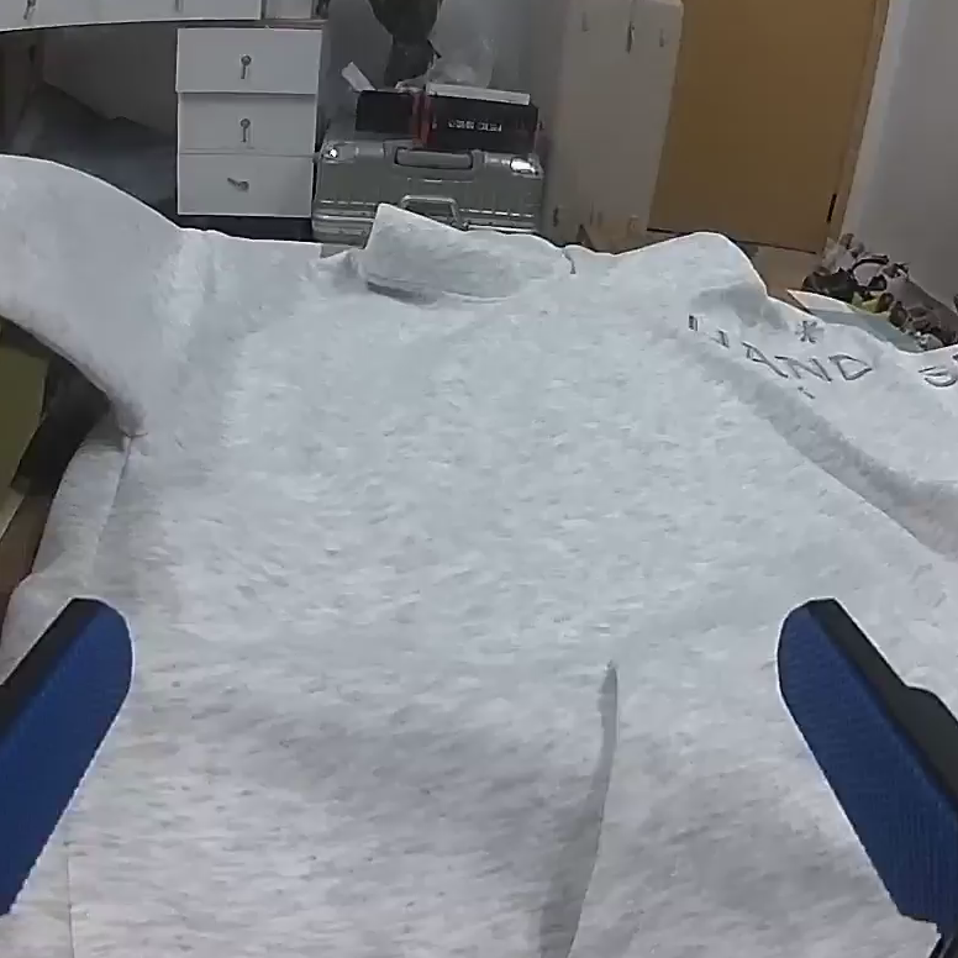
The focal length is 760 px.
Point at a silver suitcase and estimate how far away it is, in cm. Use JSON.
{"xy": [359, 172], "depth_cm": 141.8}
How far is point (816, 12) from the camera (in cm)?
187.9
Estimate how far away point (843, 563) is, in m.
0.285
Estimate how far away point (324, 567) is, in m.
0.264
